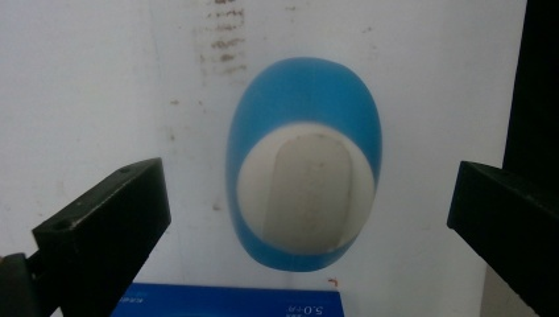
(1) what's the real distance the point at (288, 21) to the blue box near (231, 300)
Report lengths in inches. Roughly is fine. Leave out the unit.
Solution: 10
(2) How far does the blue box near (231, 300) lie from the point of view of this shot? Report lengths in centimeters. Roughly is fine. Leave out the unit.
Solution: 27
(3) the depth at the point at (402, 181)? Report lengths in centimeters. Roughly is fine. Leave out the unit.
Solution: 26
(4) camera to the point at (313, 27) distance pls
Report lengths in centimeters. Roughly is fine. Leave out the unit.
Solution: 23
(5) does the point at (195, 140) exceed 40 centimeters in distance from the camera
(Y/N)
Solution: N
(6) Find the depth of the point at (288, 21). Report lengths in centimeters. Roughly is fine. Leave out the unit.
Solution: 23
